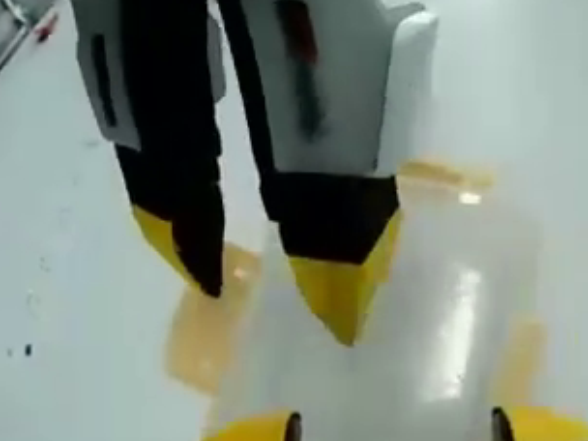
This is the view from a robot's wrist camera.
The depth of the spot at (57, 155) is 0.41 meters.
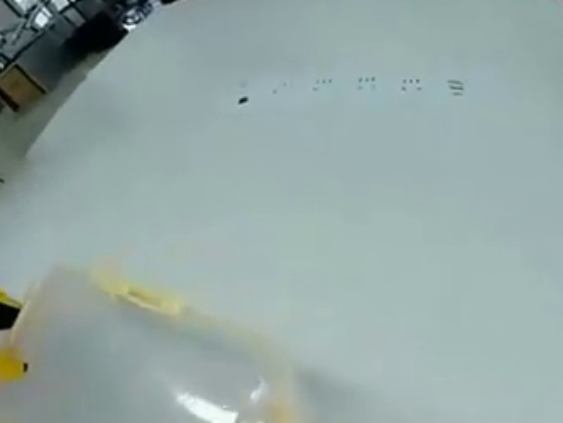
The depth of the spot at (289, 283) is 0.22 meters.
